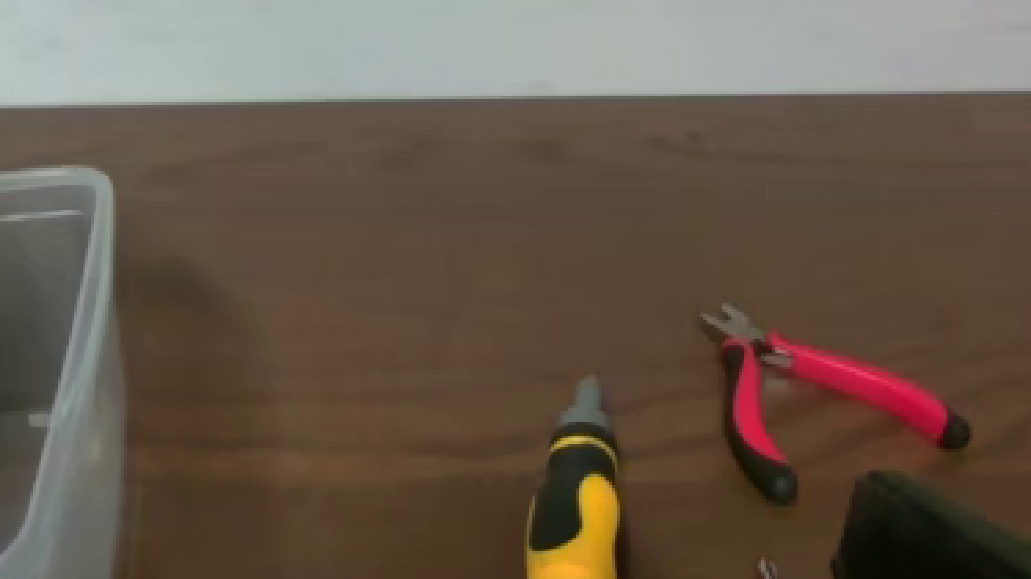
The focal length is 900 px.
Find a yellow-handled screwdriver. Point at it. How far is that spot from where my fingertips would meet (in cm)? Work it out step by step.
Where the fingertips would meet: pixel (403, 548), depth: about 9.5 cm
Yellow-handled screwdriver: pixel (574, 508), depth: about 27.3 cm
Ahead = object depth - fingertip depth = 27.3 - 9.5 = 17.8 cm
Right of the fingertips: about 5.2 cm
Down from the fingertips: about 5.4 cm
Straight-line distance = sqrt(ahead^2 + right^2 + down^2) = sqrt(17.8^2 + 5.2^2 + 5.4^2) = 19.3 cm
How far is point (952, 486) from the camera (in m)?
0.315
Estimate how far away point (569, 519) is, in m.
0.270
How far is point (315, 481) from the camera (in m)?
0.324
